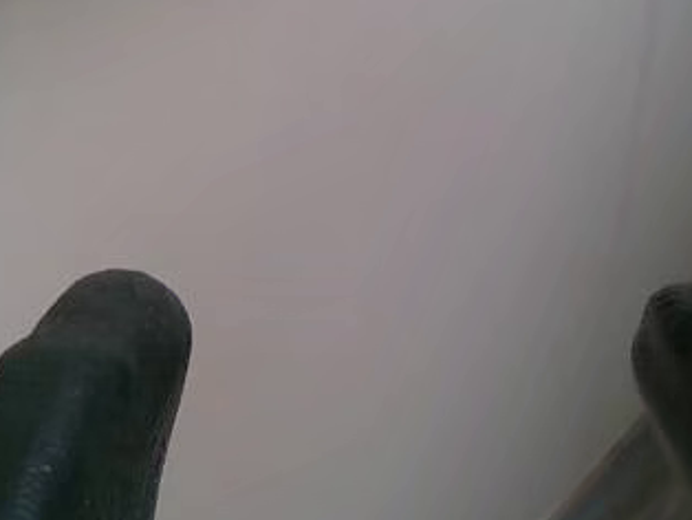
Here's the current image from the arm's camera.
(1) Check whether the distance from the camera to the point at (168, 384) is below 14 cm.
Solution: yep
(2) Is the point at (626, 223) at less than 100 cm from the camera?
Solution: yep
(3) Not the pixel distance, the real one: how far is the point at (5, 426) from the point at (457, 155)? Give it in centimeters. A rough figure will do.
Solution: roughly 31 cm
